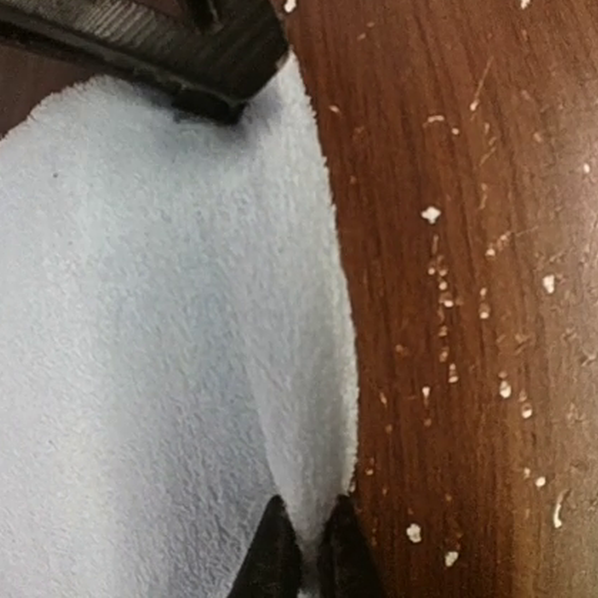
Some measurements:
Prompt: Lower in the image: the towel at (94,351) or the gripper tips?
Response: the gripper tips

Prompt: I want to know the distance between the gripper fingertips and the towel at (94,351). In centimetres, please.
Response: 6.8

